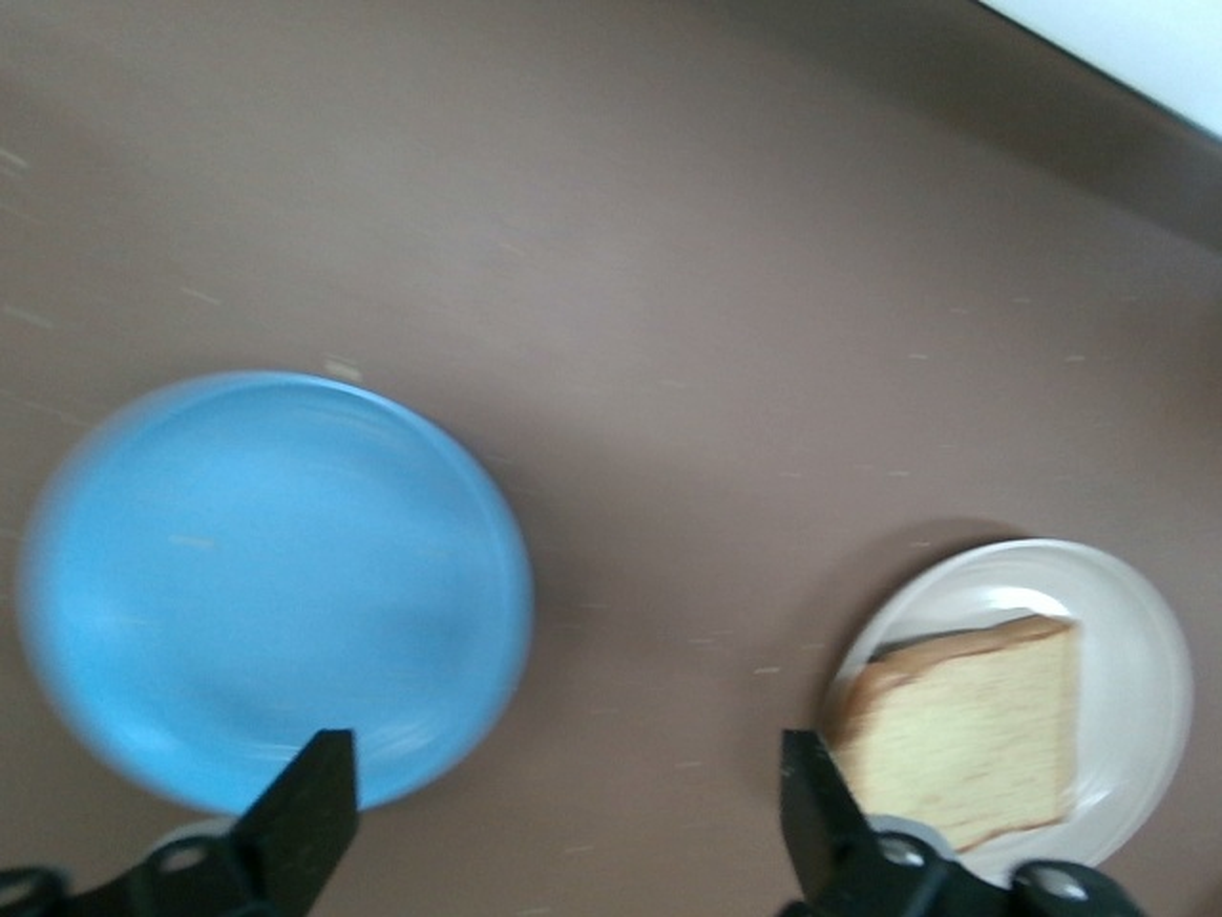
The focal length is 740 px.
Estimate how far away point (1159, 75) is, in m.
0.365
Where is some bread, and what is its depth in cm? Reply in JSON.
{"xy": [965, 726], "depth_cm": 36.4}
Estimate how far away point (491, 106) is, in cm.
32.3
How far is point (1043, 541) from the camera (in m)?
0.366
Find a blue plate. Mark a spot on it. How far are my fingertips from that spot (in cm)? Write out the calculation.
Where the fingertips would meet: pixel (571, 746), depth: about 16.4 cm
Blue plate: pixel (270, 583), depth: about 33.3 cm
Ahead = object depth - fingertip depth = 33.3 - 16.4 = 16.9 cm
Right of the fingertips: about -14.7 cm
Down from the fingertips: about -0.9 cm
Total distance = sqrt(ahead^2 + right^2 + down^2) = sqrt(16.9^2 + (-14.7)^2 + (-0.9)^2) = 22.4 cm
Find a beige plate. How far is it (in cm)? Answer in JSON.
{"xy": [1137, 669], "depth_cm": 40.4}
